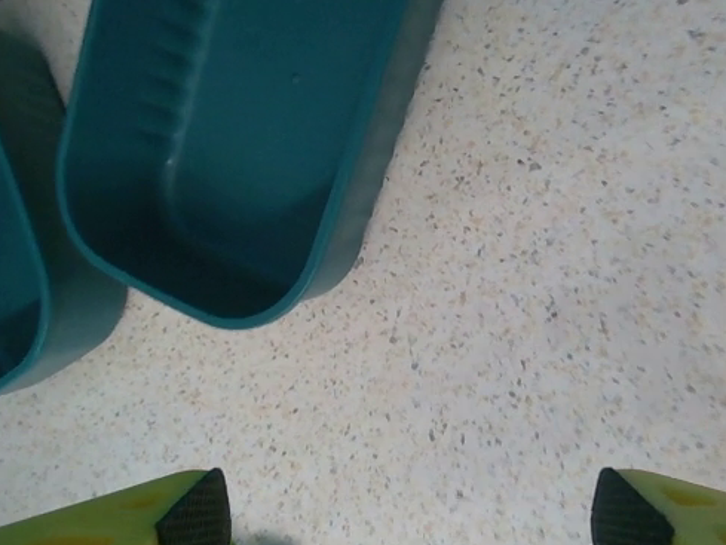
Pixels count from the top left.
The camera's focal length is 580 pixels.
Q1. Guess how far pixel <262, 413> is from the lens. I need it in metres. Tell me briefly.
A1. Roughly 0.337 m.

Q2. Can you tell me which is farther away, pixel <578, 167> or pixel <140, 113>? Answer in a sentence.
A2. Pixel <140, 113> sits farther back.

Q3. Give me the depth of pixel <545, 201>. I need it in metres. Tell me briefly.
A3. 0.263 m, roughly.

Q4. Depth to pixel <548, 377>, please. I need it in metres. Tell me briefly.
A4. Roughly 0.265 m.

